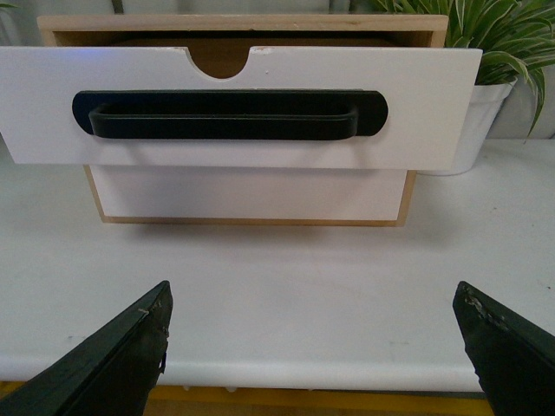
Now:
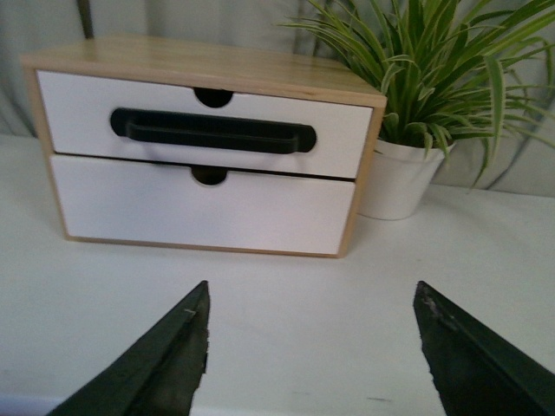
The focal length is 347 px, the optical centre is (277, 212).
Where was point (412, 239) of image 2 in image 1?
[481, 190]
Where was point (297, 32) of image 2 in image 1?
out of view
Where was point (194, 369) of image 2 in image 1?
on the gripper
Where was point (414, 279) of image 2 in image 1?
[495, 226]
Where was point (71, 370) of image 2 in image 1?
hidden
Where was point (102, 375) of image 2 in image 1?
on the gripper
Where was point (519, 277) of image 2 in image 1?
out of view
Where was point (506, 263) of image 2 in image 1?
out of view
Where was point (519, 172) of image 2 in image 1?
out of view
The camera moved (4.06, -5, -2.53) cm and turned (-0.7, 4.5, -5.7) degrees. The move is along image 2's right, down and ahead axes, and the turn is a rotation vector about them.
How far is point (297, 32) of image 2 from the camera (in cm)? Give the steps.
Match in image 1: out of view, so can't triangulate
Depth by eye ~ 53.6 cm
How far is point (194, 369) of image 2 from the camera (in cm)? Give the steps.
Match in image 1: it moves with the camera, so can't triangulate
Depth by eye ~ 8.5 cm
